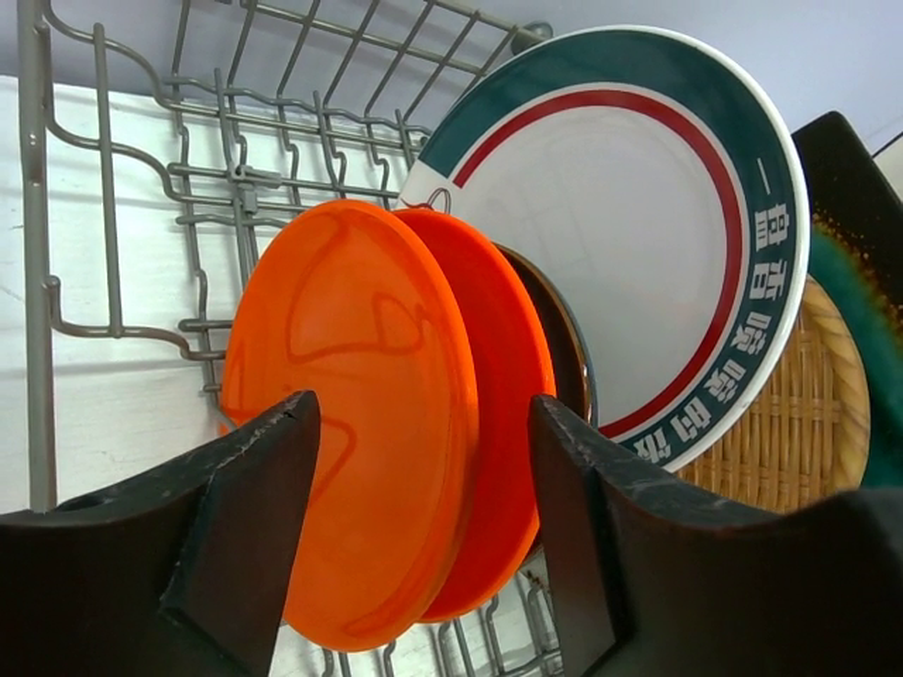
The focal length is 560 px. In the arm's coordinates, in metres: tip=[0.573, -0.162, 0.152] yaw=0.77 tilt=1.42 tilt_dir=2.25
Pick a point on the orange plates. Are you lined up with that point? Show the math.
Orange plates: at (353, 423)
Spot straight below the gripper: (373, 439)
Error right in the picture ≈ -0.003 m
Error up in the picture ≈ 0.008 m
Picture right, in the arm's axes = (cos(yaw), sin(yaw)) = (cos(0.77), sin(0.77)) = (0.718, 0.696)
Picture up, in the arm's axes = (-sin(yaw), cos(yaw)) = (-0.696, 0.718)
Move = error right * picture right + error up * picture up = -0.003 * (0.718, 0.696) + 0.008 * (-0.696, 0.718) = (-0.008, 0.004) m
Target = tip + move = (0.573, -0.162) + (-0.008, 0.004) = (0.565, -0.158) m
Length of the move = sqrt((-0.008)^2 + 0.004^2) = 0.009 m
Lined up (within 0.02 m)? 0.009 < 0.02, so yes
